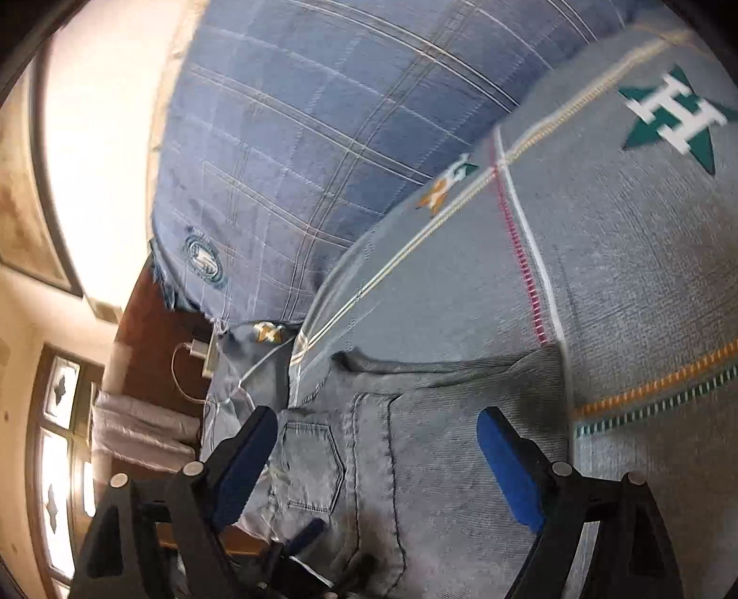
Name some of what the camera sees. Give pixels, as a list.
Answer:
- grey-blue bedspread [630, 279]
- window [61, 468]
- pants [439, 468]

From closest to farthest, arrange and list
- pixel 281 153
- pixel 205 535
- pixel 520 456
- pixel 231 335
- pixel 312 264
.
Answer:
1. pixel 205 535
2. pixel 520 456
3. pixel 281 153
4. pixel 312 264
5. pixel 231 335

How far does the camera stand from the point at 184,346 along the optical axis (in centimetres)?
78.9

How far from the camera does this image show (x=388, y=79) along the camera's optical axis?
10.50 inches

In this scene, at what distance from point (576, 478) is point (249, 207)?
505mm

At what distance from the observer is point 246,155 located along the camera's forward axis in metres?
0.375

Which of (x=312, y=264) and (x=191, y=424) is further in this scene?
(x=191, y=424)

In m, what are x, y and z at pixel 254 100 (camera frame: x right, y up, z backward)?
(-0.157, 0.280, -0.313)

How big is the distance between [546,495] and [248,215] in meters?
0.509

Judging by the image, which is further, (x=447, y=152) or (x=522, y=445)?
(x=447, y=152)

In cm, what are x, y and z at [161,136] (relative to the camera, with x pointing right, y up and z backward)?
(-37.6, 31.1, -37.1)

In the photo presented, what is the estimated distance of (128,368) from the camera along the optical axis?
650mm

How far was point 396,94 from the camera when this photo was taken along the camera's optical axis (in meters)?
0.280

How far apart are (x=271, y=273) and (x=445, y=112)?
40.9cm

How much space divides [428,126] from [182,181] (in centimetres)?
43.3

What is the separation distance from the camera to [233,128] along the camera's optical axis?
34.8 centimetres

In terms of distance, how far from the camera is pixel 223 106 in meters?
0.324

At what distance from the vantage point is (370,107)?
29.7 cm
